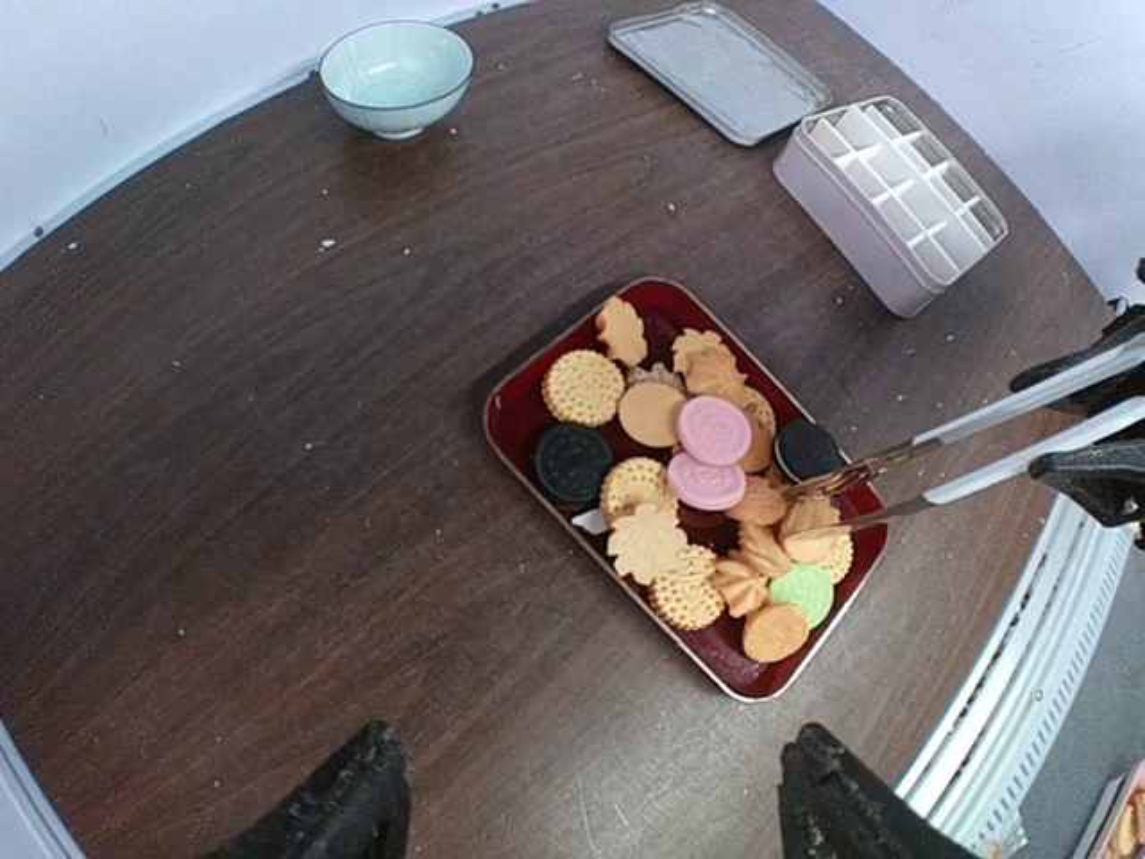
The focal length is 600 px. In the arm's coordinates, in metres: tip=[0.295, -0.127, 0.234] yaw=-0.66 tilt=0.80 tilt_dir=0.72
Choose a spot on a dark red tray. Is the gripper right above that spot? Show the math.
Dark red tray: pixel (519, 419)
Spot straight below the gripper: (510, 692)
Error right in the picture ~ -0.002 m
Error up in the picture ~ 0.154 m
Picture right, in the arm's axes = (cos(yaw), sin(yaw)) = (cos(-0.66), sin(-0.66)) = (0.790, -0.613)
Picture up, in the arm's axes = (-sin(yaw), cos(yaw)) = (0.613, 0.790)
Move = error right * picture right + error up * picture up = -0.002 * (0.790, -0.613) + 0.154 * (0.613, 0.790) = (0.093, 0.123) m
Target = tip + move = (0.295, -0.127) + (0.093, 0.123) = (0.388, -0.004) m
Distance to move = sqrt(0.093**2 + 0.123**2) = 0.154 m
Lined up (within 0.02 m)? 0.154 >= 0.02, so no
